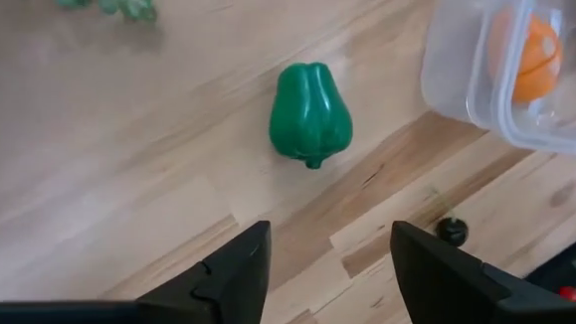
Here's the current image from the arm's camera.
Prompt: What's the along-axis gap between the gripper tips and the green pepper at <310, 119>? Use mm.
Response: 74

Prompt: how far sideways is the green pepper at <310, 119> from the tool tip
Use mm.
Response: 9 to the left

